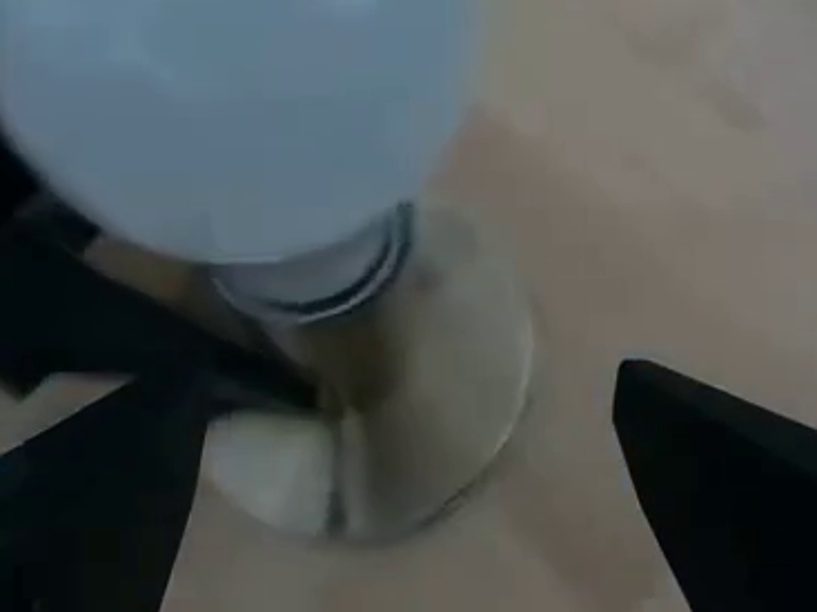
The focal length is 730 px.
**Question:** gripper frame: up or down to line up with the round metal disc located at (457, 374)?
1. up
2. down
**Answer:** 2

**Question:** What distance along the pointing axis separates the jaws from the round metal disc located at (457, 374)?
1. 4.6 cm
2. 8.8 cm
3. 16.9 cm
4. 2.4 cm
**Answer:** 2

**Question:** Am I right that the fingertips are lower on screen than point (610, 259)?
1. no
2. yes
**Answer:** 2

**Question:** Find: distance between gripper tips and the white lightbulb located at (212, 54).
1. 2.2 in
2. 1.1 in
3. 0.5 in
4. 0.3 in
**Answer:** 1

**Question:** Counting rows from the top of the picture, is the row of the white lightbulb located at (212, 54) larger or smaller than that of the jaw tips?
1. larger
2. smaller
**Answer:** 2

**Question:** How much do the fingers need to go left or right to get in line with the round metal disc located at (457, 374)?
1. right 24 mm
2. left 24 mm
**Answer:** 1

